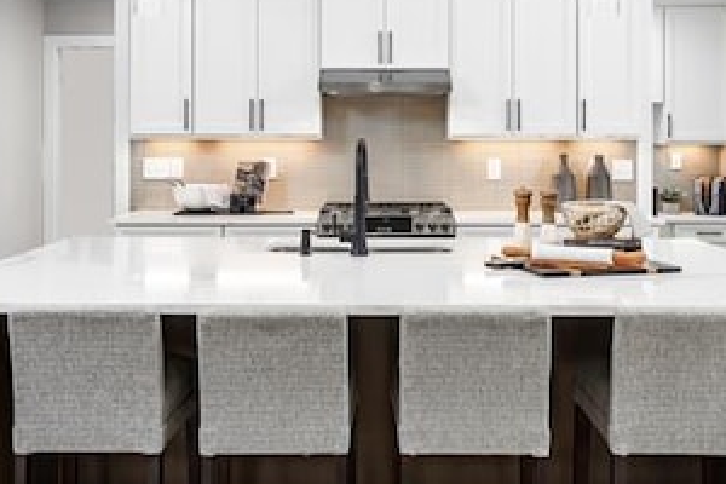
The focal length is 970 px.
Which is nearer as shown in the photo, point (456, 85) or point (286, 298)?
point (286, 298)

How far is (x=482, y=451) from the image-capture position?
2.29 metres

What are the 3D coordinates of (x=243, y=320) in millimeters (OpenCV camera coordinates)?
(-274, 179, 2241)

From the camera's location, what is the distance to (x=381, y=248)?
11.3 ft

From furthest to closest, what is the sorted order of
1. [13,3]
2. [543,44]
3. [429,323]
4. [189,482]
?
1. [13,3]
2. [543,44]
3. [189,482]
4. [429,323]

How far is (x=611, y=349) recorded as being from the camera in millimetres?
2413

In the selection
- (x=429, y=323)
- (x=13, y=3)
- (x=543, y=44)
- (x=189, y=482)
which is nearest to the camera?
(x=429, y=323)

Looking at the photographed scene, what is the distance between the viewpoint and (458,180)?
5517mm

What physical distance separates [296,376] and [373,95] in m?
3.41

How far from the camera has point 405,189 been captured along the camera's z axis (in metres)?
5.54

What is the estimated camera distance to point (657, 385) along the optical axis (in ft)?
7.34

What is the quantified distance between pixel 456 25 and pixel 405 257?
2.40m

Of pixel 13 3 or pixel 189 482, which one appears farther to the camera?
pixel 13 3

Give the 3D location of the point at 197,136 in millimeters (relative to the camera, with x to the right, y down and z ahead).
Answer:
(-907, -580, 5303)

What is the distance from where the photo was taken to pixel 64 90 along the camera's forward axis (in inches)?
279

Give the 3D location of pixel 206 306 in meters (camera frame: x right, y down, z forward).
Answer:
(-0.36, 0.14, 2.23)

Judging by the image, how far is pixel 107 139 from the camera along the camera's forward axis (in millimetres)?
7221

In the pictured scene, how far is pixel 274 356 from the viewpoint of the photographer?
226 cm

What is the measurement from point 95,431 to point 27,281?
50 centimetres

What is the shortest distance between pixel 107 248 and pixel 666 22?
4.58 m

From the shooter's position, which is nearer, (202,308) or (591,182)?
(202,308)

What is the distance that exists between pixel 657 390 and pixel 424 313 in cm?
57

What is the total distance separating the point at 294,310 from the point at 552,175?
3.50 metres
